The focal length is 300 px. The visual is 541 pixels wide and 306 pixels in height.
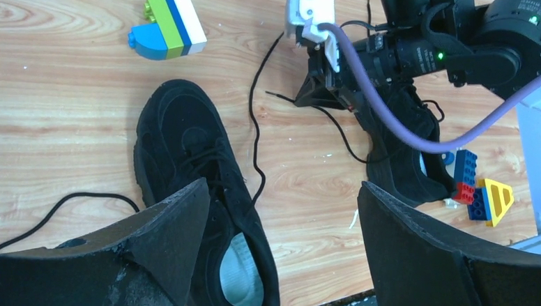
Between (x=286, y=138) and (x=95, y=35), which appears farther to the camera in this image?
(x=286, y=138)

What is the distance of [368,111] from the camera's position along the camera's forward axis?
18.32 inches

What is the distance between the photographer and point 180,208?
0.109 metres

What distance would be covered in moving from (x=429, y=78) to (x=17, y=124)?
645 millimetres

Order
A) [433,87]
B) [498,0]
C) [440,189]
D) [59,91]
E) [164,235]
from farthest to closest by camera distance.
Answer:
[433,87], [440,189], [59,91], [498,0], [164,235]

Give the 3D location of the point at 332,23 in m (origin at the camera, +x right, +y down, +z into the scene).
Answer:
(0.058, -0.122, 0.280)

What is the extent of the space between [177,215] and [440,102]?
2.051 feet

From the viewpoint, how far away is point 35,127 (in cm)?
31.4

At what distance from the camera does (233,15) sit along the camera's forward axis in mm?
421

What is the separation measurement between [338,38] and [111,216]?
11.98 inches

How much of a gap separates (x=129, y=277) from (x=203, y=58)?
361 millimetres

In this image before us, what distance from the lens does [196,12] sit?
1.310 ft

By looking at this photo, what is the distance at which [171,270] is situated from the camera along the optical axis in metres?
0.101

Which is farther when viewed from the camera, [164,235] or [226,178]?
[226,178]

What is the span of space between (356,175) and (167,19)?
34.3 centimetres

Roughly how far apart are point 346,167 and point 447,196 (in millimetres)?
146

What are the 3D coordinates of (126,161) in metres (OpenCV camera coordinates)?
(-0.160, 0.009, 0.344)

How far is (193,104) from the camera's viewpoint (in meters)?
0.319

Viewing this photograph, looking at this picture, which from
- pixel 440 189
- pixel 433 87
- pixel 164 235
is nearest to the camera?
pixel 164 235

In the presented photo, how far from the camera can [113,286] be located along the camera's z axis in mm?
67

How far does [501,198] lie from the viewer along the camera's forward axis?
0.597 meters

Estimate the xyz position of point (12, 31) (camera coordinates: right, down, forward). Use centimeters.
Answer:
(-26.2, -12.3, 31.6)

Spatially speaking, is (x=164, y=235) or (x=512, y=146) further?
(x=512, y=146)
